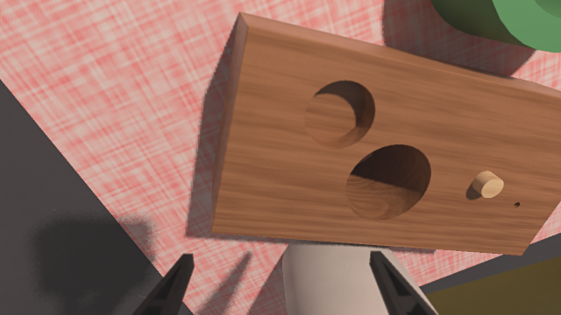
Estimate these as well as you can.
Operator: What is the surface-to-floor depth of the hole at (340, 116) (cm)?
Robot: 1.1 cm
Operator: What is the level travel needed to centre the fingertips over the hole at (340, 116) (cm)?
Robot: 4.6 cm
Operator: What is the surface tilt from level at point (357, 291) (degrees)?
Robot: 87°
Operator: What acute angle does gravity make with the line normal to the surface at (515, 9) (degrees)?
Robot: 0°
